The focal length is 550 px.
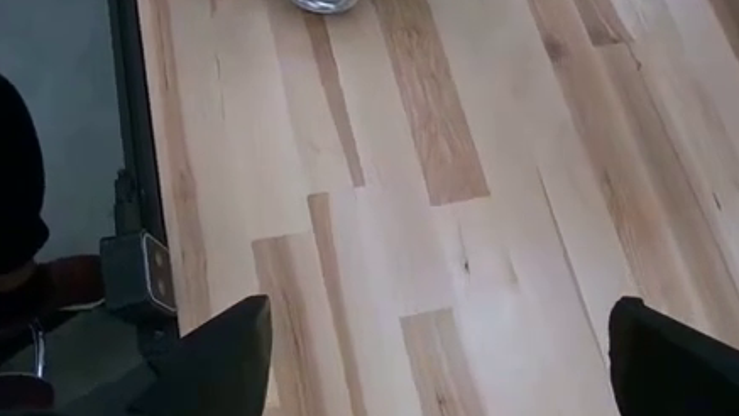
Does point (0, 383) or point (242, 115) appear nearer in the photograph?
point (242, 115)

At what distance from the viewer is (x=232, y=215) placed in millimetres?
388

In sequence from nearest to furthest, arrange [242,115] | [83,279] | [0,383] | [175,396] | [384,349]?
[175,396], [384,349], [242,115], [0,383], [83,279]

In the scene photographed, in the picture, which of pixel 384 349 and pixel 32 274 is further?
pixel 32 274

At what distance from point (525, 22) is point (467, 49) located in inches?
2.41

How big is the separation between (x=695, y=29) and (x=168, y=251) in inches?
18.97

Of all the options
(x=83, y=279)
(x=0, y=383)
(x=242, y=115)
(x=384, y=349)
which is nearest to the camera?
(x=384, y=349)

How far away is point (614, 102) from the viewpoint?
17.59 inches

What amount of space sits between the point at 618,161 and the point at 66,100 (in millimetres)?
1265

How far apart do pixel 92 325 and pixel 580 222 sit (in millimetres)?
996

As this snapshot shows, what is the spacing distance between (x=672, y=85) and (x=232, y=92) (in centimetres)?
36.4

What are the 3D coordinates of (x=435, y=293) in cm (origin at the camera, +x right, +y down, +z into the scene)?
(4.6, 5.9, 37.7)

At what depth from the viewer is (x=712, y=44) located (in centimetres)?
47.7

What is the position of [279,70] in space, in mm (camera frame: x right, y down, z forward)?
(-70, -107, 434)

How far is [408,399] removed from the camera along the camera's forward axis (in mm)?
350

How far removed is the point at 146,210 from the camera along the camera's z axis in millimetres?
384

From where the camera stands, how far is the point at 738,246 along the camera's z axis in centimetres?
40.6

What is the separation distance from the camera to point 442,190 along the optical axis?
40.6cm

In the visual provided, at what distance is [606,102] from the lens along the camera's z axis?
0.445 meters

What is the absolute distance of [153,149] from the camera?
40.5cm

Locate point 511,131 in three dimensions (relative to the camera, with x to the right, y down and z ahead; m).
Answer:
(0.112, -0.060, 0.429)

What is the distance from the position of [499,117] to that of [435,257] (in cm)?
13.0

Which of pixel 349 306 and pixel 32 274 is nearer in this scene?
pixel 349 306
